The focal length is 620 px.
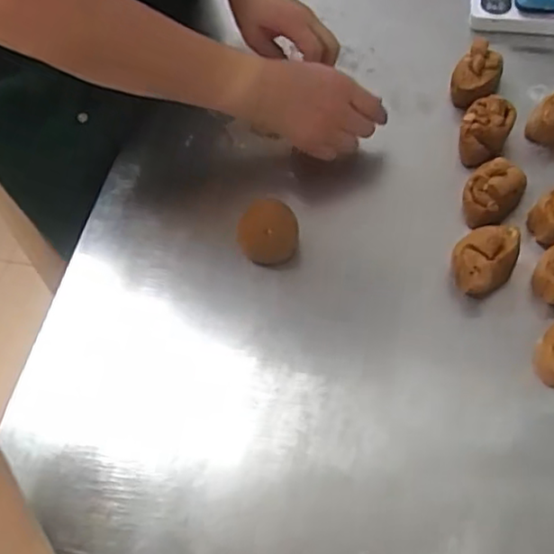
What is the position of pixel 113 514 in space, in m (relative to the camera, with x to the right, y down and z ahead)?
(-0.113, 0.167, 0.485)

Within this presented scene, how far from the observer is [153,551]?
18.56 inches

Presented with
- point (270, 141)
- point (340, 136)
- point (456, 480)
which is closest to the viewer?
point (456, 480)

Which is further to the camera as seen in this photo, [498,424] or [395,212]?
[395,212]

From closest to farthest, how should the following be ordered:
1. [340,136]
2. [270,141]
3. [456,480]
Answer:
[456,480] → [340,136] → [270,141]

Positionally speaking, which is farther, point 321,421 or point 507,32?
point 507,32

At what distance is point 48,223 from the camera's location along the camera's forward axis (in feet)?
2.42

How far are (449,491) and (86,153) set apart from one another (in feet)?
1.49

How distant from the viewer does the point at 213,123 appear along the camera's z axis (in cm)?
62.0

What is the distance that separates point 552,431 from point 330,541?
18.3cm

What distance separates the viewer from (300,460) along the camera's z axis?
0.48m

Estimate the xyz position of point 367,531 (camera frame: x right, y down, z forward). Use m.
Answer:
(0.066, 0.177, 0.455)

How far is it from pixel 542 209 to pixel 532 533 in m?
0.26

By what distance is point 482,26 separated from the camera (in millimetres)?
657

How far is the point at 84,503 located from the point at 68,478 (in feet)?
0.08

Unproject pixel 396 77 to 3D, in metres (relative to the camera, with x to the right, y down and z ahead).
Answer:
(0.132, -0.220, 0.653)

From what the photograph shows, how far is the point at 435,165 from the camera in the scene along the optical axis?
0.63 m

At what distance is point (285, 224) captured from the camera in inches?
21.35

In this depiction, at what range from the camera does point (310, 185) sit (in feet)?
2.19

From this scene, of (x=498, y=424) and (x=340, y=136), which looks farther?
(x=340, y=136)

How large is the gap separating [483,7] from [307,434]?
49.4cm

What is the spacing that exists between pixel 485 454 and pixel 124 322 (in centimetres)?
41.6

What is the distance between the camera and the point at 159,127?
0.62 m
